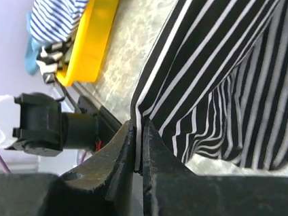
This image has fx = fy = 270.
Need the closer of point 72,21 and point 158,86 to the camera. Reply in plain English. Depth-wise, of point 72,21 and point 158,86, the nearer is point 158,86.
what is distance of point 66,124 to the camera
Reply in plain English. Point 66,124 has a depth from the camera of 17.0 in.
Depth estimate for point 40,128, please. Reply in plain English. The z-distance from the camera to point 40,128 is 15.1 in.
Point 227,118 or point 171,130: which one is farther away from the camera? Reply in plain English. From the camera's viewpoint, the farther of point 227,118 and point 171,130 is point 227,118.
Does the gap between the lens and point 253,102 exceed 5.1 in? Yes.
